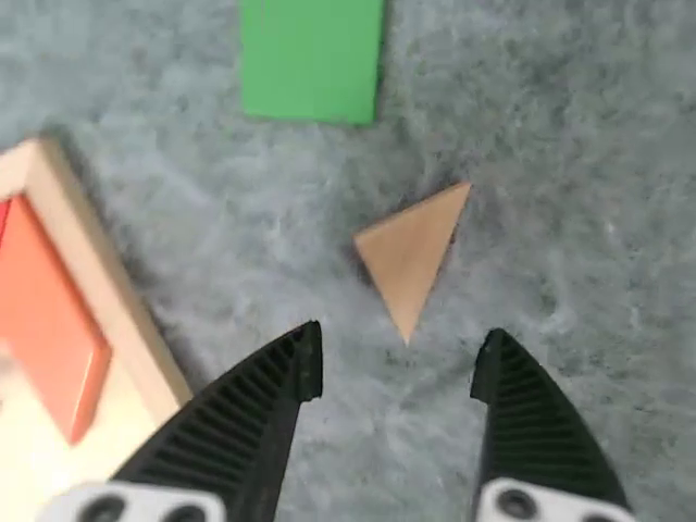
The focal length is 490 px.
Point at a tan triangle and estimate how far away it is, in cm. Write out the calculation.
Position in the image: (411, 257)
Edge pixels: (360, 232), (440, 263)
Apparent size = √((440 − 360)² + (263 − 232)²) = 86 px
Actual size ≈ 2.4 cm
Distance from the camera = focal length × actual size / apparent size = 490 × 2.4 / 86 = 13.7 cm
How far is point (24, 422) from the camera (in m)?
0.160
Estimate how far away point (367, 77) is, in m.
0.128
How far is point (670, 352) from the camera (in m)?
0.146
